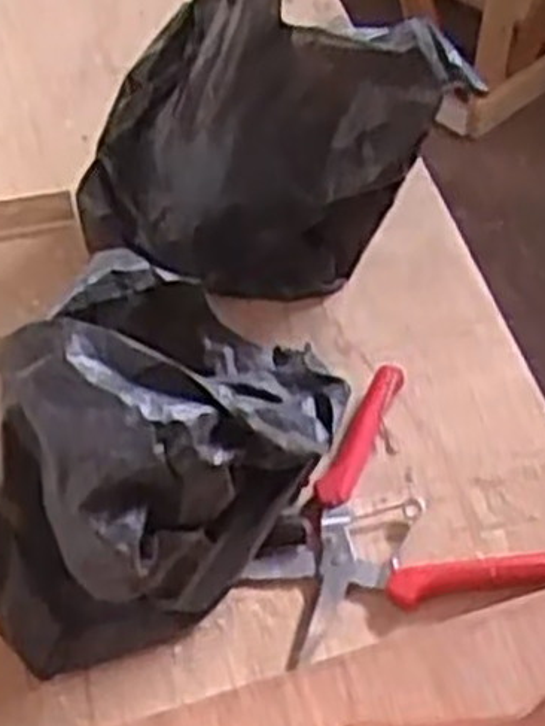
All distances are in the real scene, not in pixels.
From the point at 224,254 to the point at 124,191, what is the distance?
0.076m

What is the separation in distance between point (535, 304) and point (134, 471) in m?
1.249

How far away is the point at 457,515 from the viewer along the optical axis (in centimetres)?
62.1

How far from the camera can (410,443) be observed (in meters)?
0.660

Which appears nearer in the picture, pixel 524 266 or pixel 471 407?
pixel 471 407

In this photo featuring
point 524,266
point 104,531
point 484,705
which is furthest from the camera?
point 524,266

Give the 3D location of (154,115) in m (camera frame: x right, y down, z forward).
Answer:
(-0.072, -0.150, 0.683)

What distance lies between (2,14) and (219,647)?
558mm

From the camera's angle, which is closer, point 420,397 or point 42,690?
point 42,690

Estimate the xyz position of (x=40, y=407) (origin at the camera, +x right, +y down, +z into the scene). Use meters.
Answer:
(-0.098, 0.018, 0.487)

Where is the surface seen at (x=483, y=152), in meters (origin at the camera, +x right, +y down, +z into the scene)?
(0.329, -0.327, 1.765)

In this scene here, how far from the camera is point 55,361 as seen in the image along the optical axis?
1.582 feet

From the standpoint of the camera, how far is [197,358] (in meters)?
0.641

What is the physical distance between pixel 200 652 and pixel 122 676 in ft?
0.126

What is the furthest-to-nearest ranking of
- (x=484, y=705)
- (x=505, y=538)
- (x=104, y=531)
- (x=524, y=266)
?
1. (x=524, y=266)
2. (x=505, y=538)
3. (x=484, y=705)
4. (x=104, y=531)

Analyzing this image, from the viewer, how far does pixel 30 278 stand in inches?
28.54

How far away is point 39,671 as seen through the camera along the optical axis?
0.552m

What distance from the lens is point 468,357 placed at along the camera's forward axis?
2.232ft

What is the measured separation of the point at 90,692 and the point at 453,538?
8.02 inches

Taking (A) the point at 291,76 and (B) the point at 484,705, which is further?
(A) the point at 291,76

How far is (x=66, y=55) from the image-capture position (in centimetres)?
86.2

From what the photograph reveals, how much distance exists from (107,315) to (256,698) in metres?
0.207

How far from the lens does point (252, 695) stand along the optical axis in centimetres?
54.3
